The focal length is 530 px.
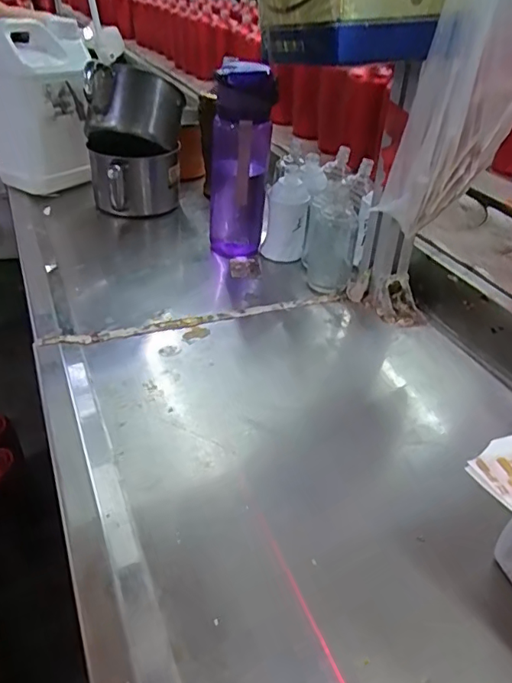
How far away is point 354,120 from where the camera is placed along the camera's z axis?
924 millimetres

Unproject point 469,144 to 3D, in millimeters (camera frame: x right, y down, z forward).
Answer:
(179, -165, 443)

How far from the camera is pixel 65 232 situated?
78.9 centimetres

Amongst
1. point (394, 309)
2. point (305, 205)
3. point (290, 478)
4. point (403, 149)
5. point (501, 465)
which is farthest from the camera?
point (305, 205)

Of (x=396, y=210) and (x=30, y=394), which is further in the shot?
(x=30, y=394)

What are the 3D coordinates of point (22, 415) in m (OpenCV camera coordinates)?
(-0.511, 0.163, 1.160)

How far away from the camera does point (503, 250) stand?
70.1 cm

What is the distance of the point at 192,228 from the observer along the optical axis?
30.58 inches

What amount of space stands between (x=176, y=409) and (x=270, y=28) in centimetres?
33.6

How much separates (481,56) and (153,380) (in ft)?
1.239

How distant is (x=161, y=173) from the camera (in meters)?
0.745

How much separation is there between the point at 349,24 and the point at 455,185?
15.9cm

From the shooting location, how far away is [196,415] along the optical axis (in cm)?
46.7

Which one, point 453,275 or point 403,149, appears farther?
point 453,275

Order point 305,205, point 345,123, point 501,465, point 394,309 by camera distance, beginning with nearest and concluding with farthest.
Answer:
1. point 501,465
2. point 394,309
3. point 305,205
4. point 345,123

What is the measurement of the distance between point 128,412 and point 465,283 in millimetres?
405

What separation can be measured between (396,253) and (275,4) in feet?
0.906

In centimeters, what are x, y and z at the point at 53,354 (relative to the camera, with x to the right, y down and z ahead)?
(-19.3, 1.3, 50.6)

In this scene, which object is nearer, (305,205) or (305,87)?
(305,205)

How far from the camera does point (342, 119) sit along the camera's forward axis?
37.86 inches

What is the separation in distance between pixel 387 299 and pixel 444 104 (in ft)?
0.802

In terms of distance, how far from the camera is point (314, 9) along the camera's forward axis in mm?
400

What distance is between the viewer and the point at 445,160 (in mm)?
438
